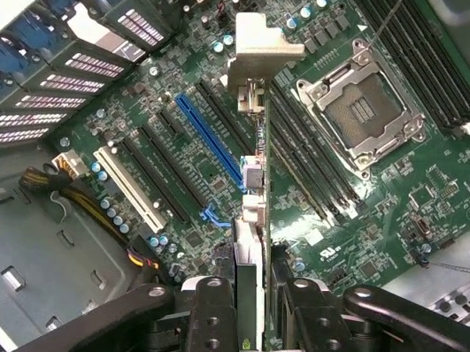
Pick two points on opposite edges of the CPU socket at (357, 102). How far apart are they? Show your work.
Actual span ≈ 8.3 cm
Edges: (335, 69), (390, 151)
Span in pixels = √((390 − 335)² + (151 − 69)²) = 99 px
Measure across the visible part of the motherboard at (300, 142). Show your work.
Actual span ≈ 30.7 cm
Edges: (147, 242), (452, 43)
Span in pixels = √((452 − 147)² + (242 − 43)²) = 364 px
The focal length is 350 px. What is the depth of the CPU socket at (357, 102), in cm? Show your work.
Depth = focal length × actual span ÷ span in pixels = 350 × 8.3 ÷ 99 = 29.3 cm
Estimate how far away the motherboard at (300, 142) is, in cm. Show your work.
Depth = focal length × actual span ÷ span in pixels = 350 × 30.7 ÷ 364 = 29.5 cm
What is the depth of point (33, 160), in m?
0.28
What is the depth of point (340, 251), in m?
0.31
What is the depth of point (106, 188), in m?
0.30
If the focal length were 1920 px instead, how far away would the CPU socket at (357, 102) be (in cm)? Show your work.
Depth = focal length × actual span ÷ span in pixels = 1920 × 8.3 ÷ 99 = 161.0 cm
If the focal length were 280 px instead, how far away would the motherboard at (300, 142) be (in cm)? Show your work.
Depth = focal length × actual span ÷ span in pixels = 280 × 30.7 ÷ 364 = 23.6 cm
